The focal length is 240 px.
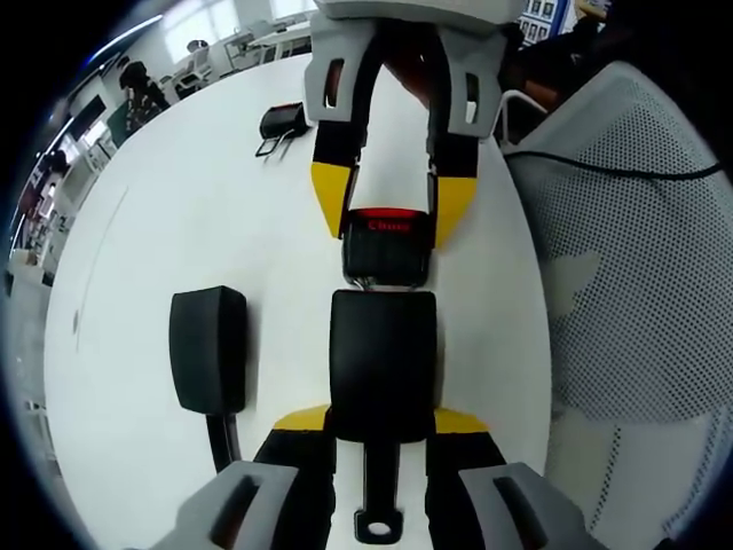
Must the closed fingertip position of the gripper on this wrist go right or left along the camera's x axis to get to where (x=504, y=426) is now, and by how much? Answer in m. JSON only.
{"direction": "right", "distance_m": 0.074}

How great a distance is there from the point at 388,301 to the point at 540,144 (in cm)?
20.7

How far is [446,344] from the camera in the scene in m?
0.14

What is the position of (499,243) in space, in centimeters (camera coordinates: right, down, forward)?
(8.9, -3.5, 15.7)

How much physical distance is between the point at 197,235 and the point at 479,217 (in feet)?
0.77

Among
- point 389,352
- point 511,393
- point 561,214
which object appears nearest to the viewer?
point 389,352

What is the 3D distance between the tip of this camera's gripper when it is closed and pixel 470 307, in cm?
7.8

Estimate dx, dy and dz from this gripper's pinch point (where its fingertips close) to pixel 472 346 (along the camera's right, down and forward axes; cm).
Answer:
(5.3, -2.6, 1.9)

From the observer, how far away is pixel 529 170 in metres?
0.17

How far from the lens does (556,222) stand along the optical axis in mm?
154

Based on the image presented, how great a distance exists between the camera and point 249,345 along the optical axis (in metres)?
0.14

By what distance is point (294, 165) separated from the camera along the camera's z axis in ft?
0.61

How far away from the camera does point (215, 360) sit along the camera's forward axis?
10.8 cm

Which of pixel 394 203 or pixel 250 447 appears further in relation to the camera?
pixel 394 203

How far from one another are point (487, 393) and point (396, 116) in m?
0.27

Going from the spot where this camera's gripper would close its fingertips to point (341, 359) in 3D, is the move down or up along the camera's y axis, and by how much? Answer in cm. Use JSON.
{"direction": "up", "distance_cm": 2.9}

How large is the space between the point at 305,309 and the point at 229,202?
130 mm

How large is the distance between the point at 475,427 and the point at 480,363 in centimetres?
5.9

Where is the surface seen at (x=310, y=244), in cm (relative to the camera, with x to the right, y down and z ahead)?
(-4.5, -3.2, 15.8)

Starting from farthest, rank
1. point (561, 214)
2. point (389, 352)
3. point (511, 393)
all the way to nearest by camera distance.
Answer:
point (561, 214) > point (511, 393) > point (389, 352)

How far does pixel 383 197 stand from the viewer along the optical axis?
170 millimetres

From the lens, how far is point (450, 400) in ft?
0.41

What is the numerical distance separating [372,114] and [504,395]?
0.28m

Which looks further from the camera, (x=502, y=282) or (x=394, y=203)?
(x=394, y=203)

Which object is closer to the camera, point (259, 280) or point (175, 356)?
point (175, 356)

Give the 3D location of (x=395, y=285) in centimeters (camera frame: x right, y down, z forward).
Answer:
(1.1, -0.4, 14.0)

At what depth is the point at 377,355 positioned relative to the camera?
0.340 ft
